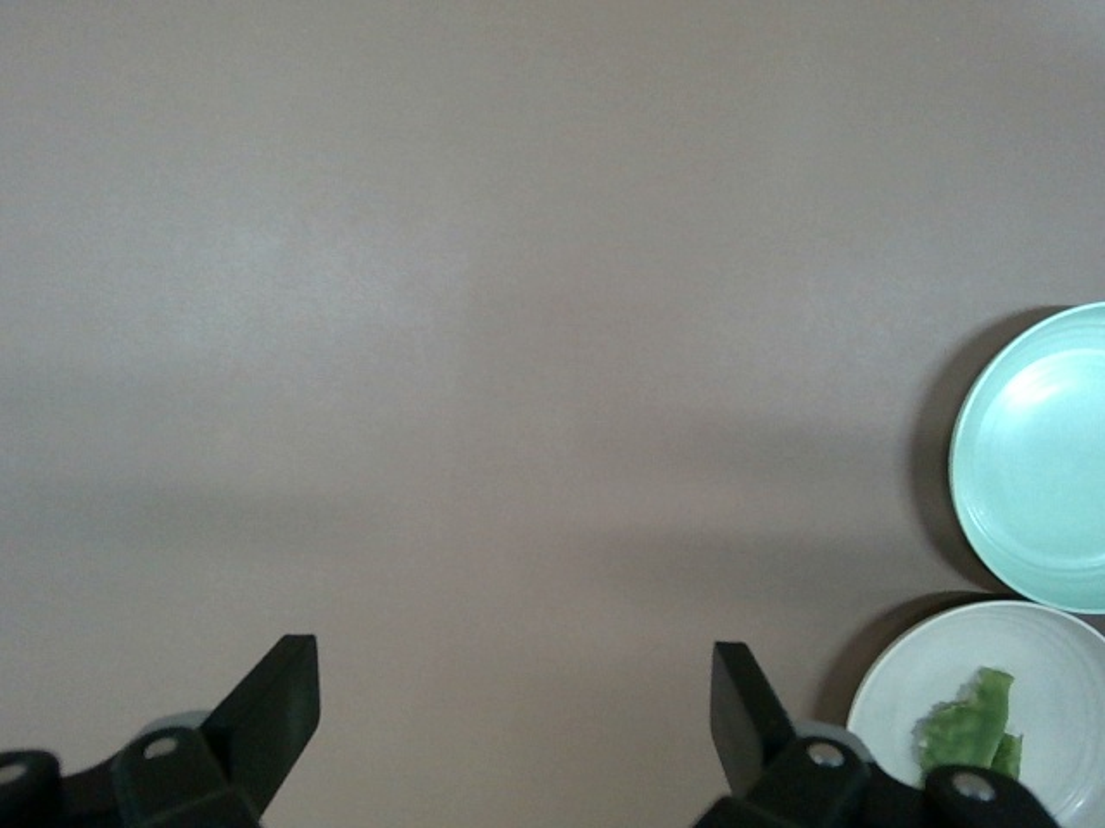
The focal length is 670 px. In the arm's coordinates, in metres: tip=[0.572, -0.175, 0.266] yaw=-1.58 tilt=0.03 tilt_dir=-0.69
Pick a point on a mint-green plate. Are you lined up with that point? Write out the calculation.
Mint-green plate: pixel (1029, 426)
Where the gripper would land: (533, 492)
Offset right in the image ≈ 0.323 m
Offset up in the image ≈ 0.038 m
Image right, in the arm's axes = (cos(yaw), sin(yaw)) = (cos(-1.58), sin(-1.58)) = (-0.009, -1.000)
Image up, in the arm's axes = (-sin(yaw), cos(yaw)) = (1.000, -0.009)
Move = offset right * image right + offset up * image up = 0.323 * (-0.009, -1.000) + 0.038 * (1.000, -0.009) = (0.035, -0.323) m
New position = tip + move = (0.572, -0.175) + (0.035, -0.323) = (0.607, -0.498) m
Distance to move = sqrt(0.035^2 + (-0.323)^2) = 0.325 m
Lined up (within 0.02 m)? 0.325 >= 0.02, so no
